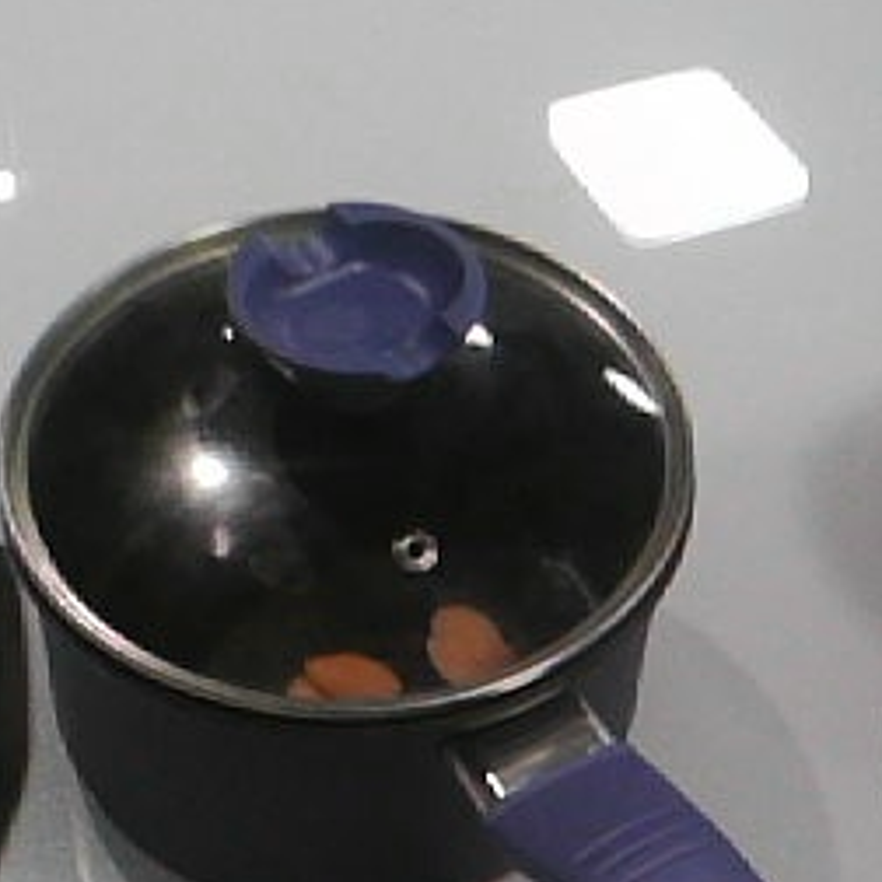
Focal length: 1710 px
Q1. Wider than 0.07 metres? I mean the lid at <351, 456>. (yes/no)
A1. yes

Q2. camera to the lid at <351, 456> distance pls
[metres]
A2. About 0.402 metres from the camera.

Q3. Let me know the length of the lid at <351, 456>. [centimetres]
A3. It's about 16.8 centimetres long.

